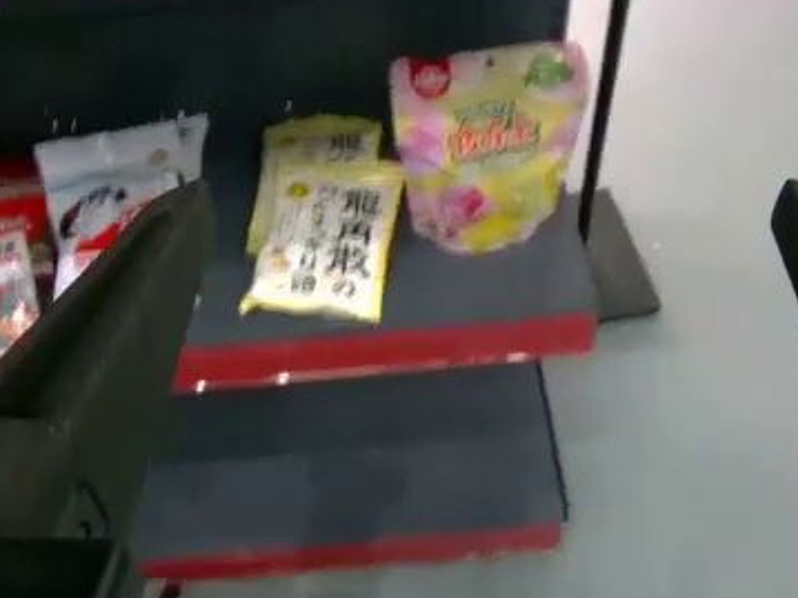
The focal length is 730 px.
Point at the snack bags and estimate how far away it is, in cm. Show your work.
Location: (325, 243)
Endpoints: (272, 229), (388, 250)
Size in the image = √((388 − 272)² + (250 − 229)²) = 118 px
Physical size ≈ 11.7 cm
Depth = focal length × physical size / size in the image = 730 × 11.7 / 118 = 72.4 cm
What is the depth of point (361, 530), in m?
0.98
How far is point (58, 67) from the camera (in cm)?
77.9
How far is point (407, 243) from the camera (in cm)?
74.6
